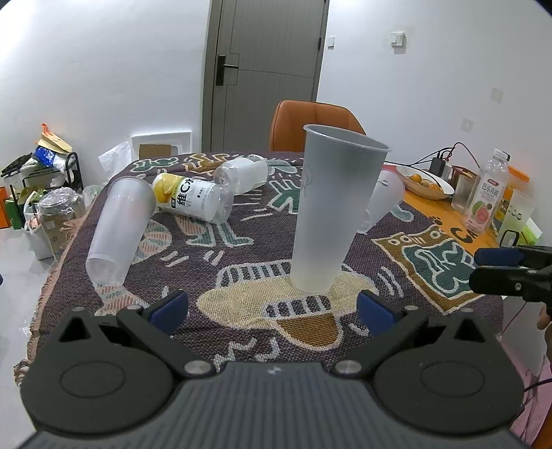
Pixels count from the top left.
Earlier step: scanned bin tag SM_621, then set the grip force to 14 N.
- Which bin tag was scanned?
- Bin tag SM_621
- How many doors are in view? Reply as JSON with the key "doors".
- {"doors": 1}
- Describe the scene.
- A dark cloth with tan and green patterns covers a surface in a white-walled room, with several pale containers standing or lying on it. A closed grey door and a brown chair back are behind it. Black gripper parts fill the bottom of the view.
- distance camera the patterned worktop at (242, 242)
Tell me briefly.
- 37.1cm, roughly.
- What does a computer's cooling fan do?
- It moves air over hot parts to keep them from overheating.
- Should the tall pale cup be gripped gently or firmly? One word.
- Gently
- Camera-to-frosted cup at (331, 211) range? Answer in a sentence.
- Its depth is about 23.5cm.
